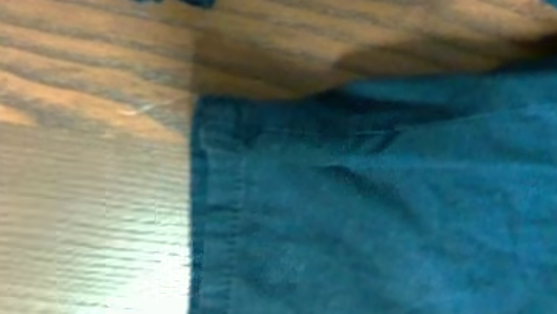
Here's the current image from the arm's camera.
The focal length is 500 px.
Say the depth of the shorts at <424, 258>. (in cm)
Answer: 22.2 centimeters.
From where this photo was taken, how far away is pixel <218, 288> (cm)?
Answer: 21.6 centimeters.
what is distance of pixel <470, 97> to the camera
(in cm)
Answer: 21.7 centimeters.
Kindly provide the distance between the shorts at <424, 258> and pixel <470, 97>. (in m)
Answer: 0.075 meters.
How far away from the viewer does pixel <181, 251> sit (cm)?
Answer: 21.4 centimeters.
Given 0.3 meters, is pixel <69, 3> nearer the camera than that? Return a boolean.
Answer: True
